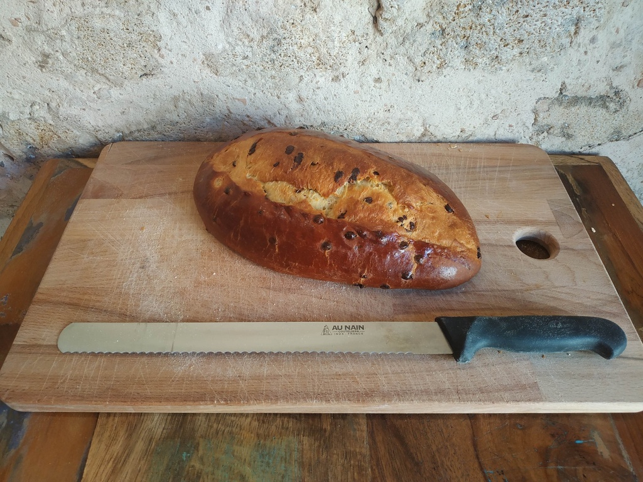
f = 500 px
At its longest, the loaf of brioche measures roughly 22 centimetres.
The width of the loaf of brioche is 10 centimetres.
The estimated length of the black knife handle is 12 centimetres.
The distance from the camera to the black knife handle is 33 centimetres.
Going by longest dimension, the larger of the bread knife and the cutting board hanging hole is the bread knife.
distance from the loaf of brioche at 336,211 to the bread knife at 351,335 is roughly 9 centimetres
